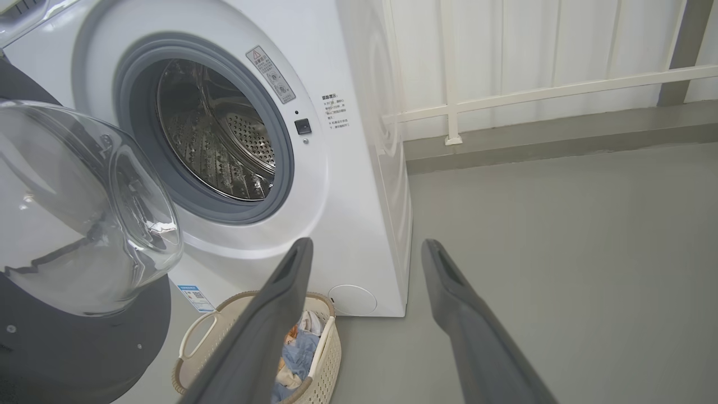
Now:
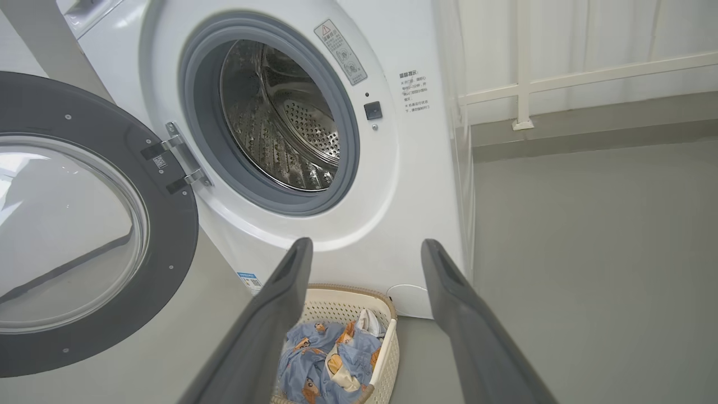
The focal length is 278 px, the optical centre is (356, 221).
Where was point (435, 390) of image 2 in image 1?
[374, 380]
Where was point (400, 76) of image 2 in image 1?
[323, 98]
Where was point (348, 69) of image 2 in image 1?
[278, 90]
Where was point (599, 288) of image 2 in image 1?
[511, 279]
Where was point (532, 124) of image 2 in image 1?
[461, 140]
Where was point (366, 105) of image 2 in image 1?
[296, 122]
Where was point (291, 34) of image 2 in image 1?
[224, 56]
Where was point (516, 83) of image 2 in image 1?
[446, 104]
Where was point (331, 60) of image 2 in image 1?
[263, 81]
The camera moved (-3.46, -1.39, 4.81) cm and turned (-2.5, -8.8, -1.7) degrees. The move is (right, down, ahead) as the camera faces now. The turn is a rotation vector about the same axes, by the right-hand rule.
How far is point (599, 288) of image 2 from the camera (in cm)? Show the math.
In image 1: (511, 279)
Lens distortion: too large to triangulate
Depth ≈ 55.7 cm
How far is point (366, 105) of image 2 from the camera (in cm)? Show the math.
In image 1: (296, 122)
Lens distortion: small
Without the rotation = (296, 122) rotated by (2.5, 8.8, 1.7) degrees = (342, 109)
Parallax in x = 342 - 366 = -24 px
Pixels from centre = 342 - 356 = -14 px
Depth = (focal length * move right - pixels from centre * move ahead) / parallax = (278 * (-3.46) - (-14) * 4.81) / (-24) = (-961.88 - (-67.34)) / (-24) = -894.54 / (-24) = 37.3 cm
